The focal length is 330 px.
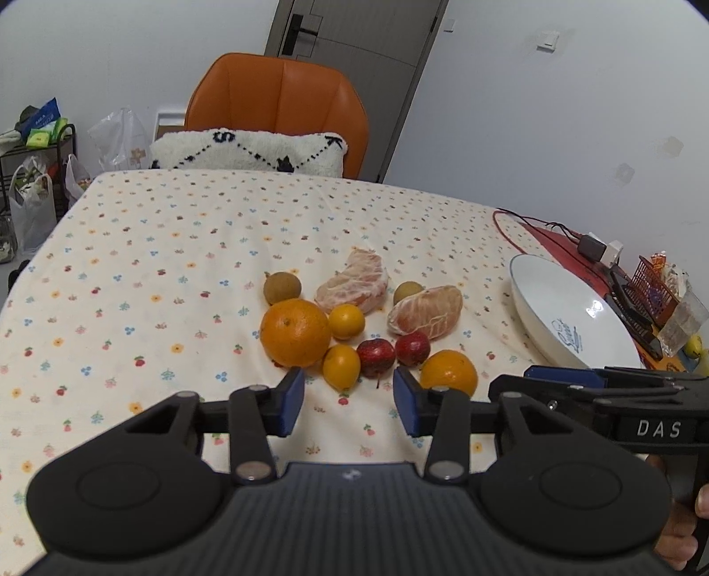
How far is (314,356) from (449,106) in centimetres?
165.4

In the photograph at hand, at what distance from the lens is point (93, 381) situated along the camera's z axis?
14.3cm

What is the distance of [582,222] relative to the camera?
85.9cm

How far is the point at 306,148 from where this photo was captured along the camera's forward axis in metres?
0.74

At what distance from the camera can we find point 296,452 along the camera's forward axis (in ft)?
0.52

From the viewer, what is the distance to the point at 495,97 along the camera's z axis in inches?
44.49

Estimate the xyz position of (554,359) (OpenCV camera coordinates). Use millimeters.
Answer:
(189, 59, 259)

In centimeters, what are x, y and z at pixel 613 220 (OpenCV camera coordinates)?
(80.8, -23.2, 75.4)

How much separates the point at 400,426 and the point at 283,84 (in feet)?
2.81

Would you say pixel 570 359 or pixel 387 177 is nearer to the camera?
pixel 570 359

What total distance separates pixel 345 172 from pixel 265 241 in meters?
0.61

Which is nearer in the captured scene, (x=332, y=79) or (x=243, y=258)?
(x=243, y=258)

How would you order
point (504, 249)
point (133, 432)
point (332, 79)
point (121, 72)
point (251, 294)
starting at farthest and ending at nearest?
point (121, 72) > point (332, 79) > point (504, 249) > point (251, 294) > point (133, 432)

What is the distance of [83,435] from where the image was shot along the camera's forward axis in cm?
11.9

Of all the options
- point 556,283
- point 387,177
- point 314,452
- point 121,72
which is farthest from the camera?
point 387,177

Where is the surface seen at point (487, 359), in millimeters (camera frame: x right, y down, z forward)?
(115, 53, 255)

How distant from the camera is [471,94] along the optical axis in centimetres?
125.6

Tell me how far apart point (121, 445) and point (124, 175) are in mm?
403

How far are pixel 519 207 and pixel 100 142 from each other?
1.82 metres

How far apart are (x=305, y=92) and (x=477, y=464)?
0.88 meters

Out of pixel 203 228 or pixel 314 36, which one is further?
pixel 314 36

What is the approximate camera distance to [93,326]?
0.555ft

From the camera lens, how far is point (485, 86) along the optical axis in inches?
46.21
